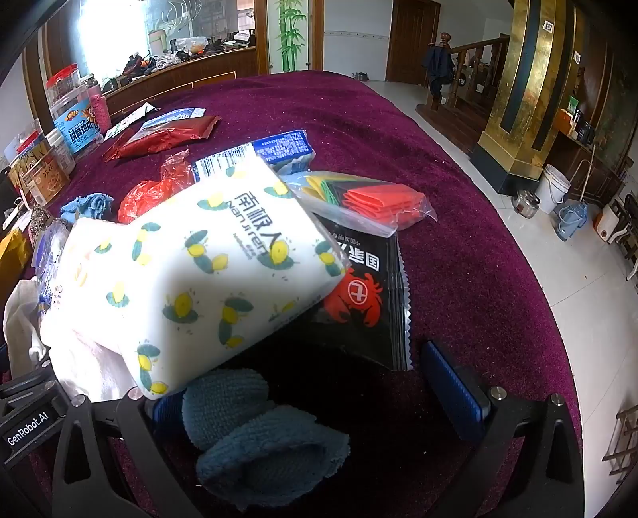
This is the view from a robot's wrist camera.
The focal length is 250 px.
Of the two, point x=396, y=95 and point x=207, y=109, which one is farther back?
Point x=396, y=95.
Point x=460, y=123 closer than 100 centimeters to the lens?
No.
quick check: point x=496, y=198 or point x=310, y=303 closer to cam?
Point x=310, y=303.
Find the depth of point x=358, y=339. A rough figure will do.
8 centimeters.
